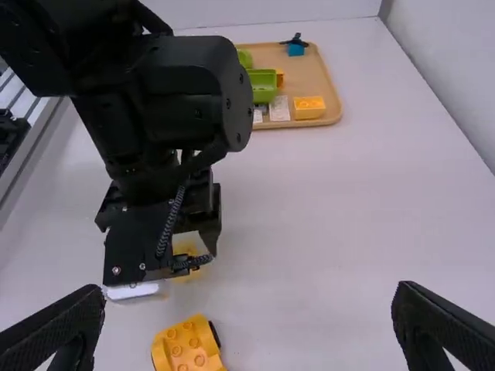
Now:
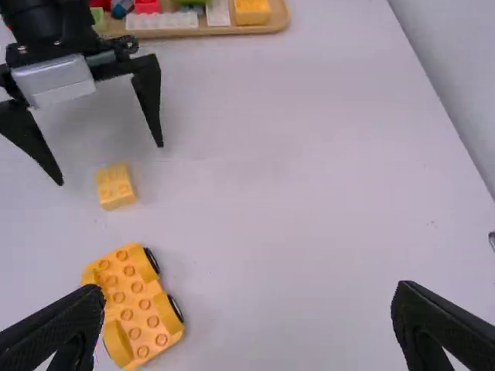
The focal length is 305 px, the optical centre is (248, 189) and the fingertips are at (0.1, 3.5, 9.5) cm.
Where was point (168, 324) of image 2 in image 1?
out of view
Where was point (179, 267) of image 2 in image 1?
[239, 343]
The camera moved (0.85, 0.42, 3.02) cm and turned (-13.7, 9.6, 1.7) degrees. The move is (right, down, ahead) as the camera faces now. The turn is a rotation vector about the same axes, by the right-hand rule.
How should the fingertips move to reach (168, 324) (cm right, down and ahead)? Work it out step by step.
In image 1: out of view, so can't triangulate
Estimated depth ~ 24.6 cm
Right of the camera = (x - centre x) * depth / focal length = (168 - 248) * 24.6 / 305 = -6.5 cm
Down from the camera = (y - centre y) * depth / focal length = (324 - 189) * 24.6 / 305 = 10.9 cm
From the fingertips = (right, down, depth) - fingertips = (-6.5, 10.9, 24.6) - (0.1, 3.5, 9.5) = (-6.6, 7.4, 15.1) cm
Between the fingers? no
